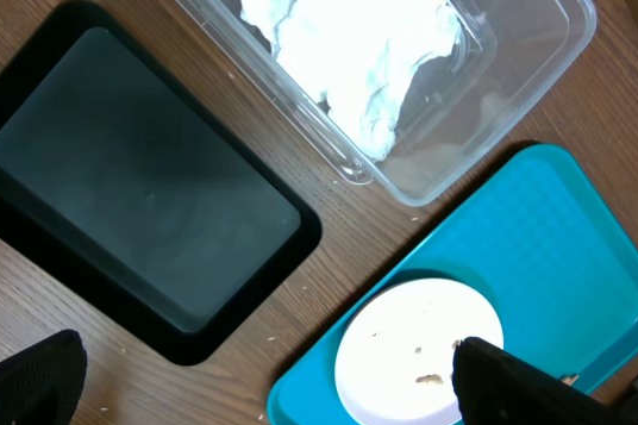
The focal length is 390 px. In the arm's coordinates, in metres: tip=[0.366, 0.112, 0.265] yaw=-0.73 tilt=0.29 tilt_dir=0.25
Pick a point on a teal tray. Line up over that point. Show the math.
Teal tray: pixel (530, 243)
Spot straight below the gripper: (223, 191)
Error right in the picture ≈ 0.329 m
Error up in the picture ≈ -0.061 m
Picture right, in the arm's axes = (cos(yaw), sin(yaw)) = (cos(-0.73), sin(-0.73)) = (0.745, -0.667)
Picture up, in the arm's axes = (-sin(yaw), cos(yaw)) = (0.667, 0.745)
Move = error right × picture right + error up × picture up = 0.329 × (0.745, -0.667) + (-0.061) × (0.667, 0.745) = (0.204, -0.265) m
Goal = tip + move = (0.366, 0.112) + (0.204, -0.265) = (0.570, -0.153) m
Length of the move = √(0.204² + (-0.265)²) = 0.334 m
Lined up before moving (within 0.02 m)? 0.334 ≥ 0.02, so no
